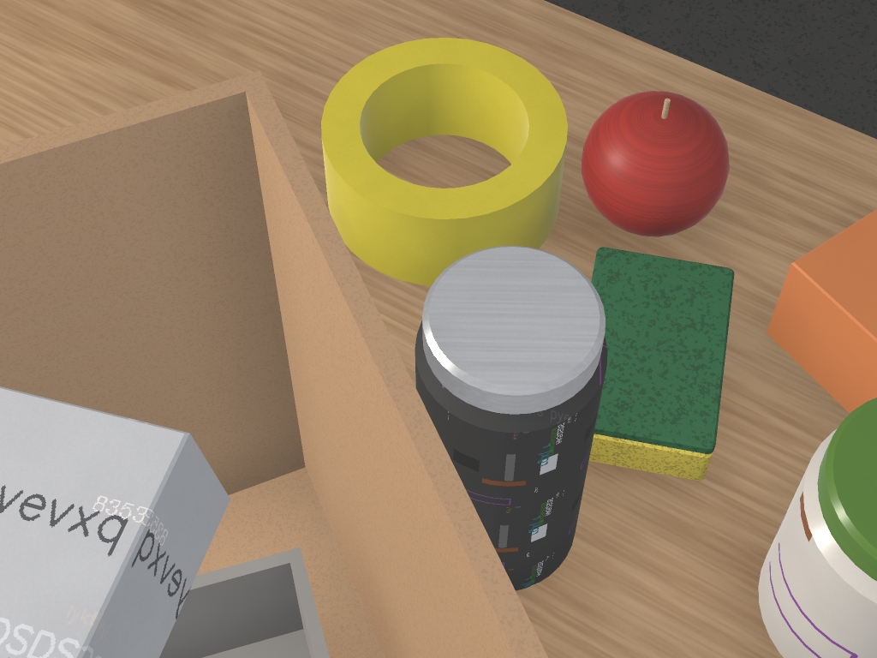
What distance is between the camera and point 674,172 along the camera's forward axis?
588 millimetres

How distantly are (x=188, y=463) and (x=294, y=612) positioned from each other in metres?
0.186

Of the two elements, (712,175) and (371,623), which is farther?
(712,175)

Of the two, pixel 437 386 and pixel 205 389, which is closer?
pixel 437 386

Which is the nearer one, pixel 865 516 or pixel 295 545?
pixel 865 516

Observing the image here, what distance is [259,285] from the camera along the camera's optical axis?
1.491 feet

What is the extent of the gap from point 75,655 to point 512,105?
0.390 m

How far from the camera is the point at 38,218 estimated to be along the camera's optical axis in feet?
1.277

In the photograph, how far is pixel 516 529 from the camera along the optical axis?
18.99 inches

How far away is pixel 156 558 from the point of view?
32.5 centimetres

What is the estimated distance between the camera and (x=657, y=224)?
0.603m

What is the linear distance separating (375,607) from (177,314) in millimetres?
131

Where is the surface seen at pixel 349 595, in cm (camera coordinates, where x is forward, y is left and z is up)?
(52.9, 3.5, -10.3)

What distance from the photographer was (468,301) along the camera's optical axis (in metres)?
0.431

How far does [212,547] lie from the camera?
0.540m

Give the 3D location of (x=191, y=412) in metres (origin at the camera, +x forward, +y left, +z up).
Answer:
(0.497, 0.090, -0.030)

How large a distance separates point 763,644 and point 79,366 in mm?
276
